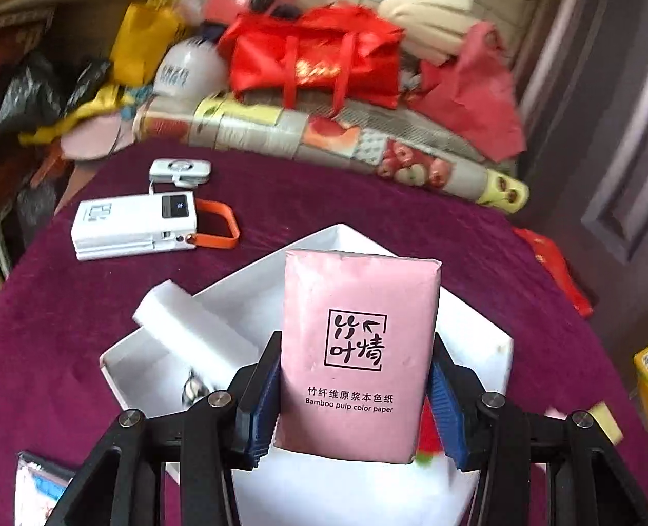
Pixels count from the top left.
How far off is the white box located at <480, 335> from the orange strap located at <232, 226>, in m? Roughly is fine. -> My estimate is 0.32 meters.
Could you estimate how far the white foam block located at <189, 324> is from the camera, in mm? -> I'd estimate 186 millimeters.
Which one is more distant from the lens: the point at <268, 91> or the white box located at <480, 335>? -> The point at <268, 91> is further away.
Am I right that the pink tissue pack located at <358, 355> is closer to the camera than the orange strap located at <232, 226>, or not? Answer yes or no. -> Yes
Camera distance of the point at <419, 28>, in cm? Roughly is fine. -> Depth: 58 centimeters.
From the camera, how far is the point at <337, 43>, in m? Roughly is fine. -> Looks like 0.54 meters.
